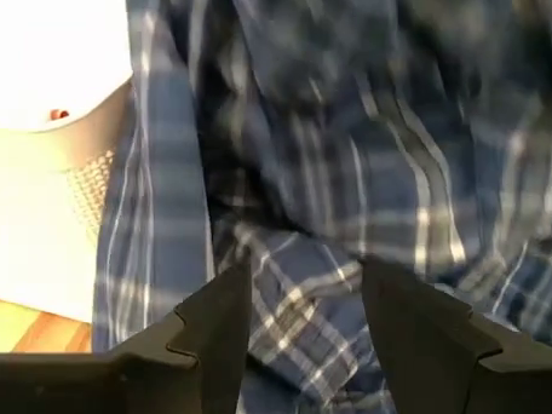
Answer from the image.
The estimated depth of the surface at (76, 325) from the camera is 35.2 centimeters.
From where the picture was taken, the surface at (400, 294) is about 8.1 centimeters away.
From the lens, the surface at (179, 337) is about 6.4 centimeters away.
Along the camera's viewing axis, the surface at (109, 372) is 3.5 centimeters out.
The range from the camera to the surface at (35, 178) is 19.8 centimeters.
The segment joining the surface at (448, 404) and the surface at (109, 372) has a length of 5.5 centimeters.
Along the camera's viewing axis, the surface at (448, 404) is 6.4 centimeters out.
